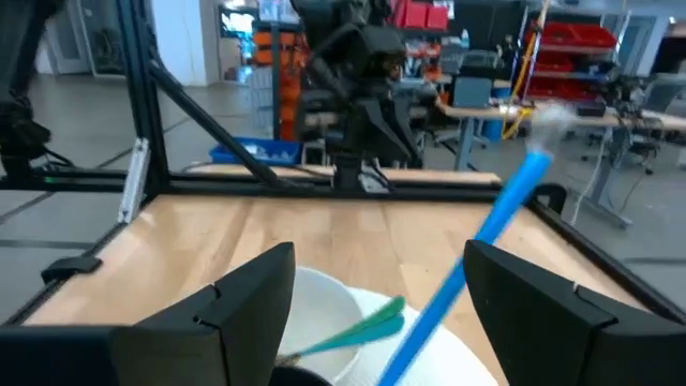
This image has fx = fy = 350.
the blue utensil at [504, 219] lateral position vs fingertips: right by 4 cm
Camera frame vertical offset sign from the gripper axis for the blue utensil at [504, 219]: up
